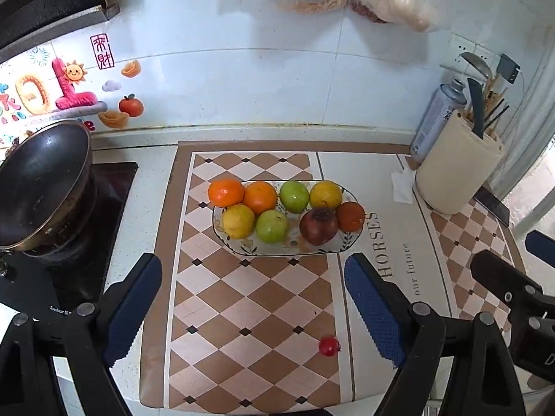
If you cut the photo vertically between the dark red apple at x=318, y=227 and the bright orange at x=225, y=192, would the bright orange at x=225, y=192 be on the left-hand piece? yes
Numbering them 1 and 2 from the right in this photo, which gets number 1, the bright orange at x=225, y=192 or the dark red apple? the dark red apple
